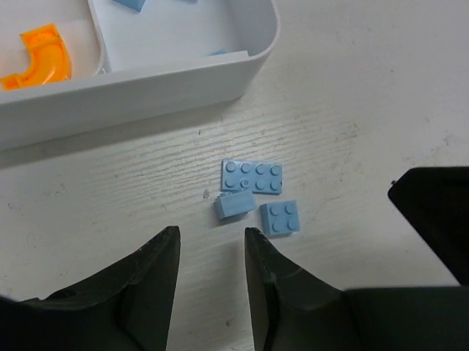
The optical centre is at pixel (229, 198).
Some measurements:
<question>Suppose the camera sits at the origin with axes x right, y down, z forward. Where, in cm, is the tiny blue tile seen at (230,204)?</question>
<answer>[0.1, 0.3, 15.3]</answer>
